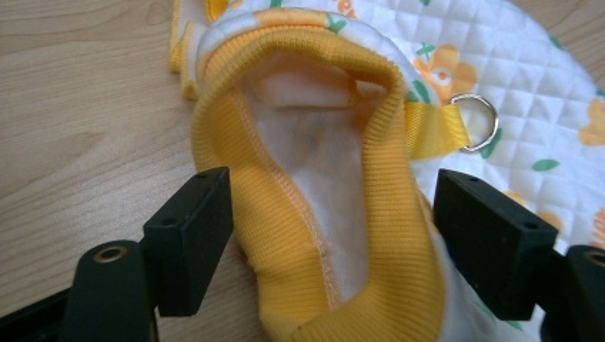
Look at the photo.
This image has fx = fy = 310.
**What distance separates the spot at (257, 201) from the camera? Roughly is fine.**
around 10 cm

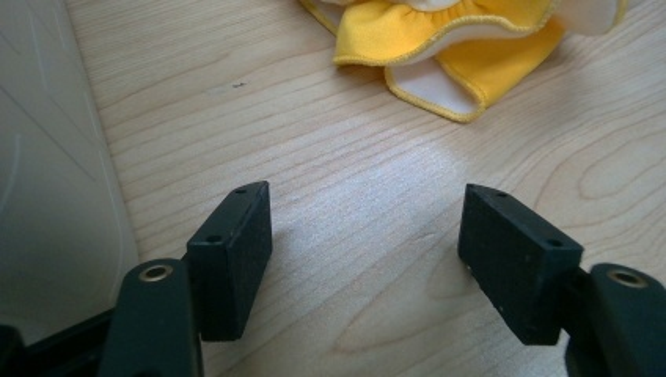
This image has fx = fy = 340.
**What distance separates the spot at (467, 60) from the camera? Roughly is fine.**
around 13 cm

